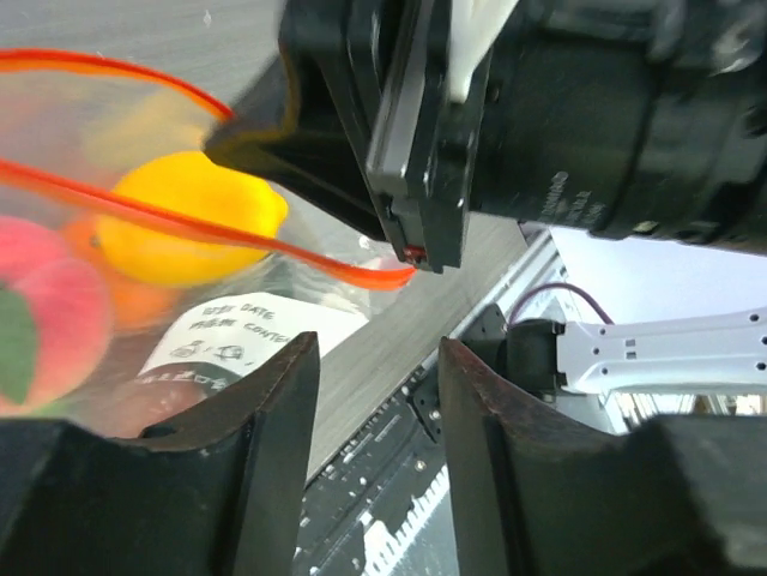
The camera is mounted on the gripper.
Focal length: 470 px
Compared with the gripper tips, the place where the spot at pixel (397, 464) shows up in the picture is lower.
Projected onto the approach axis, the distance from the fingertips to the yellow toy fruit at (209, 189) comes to 0.10 meters.
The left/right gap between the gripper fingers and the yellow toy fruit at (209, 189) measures 0.08 meters to the left.
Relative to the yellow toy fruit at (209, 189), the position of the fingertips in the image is lower.
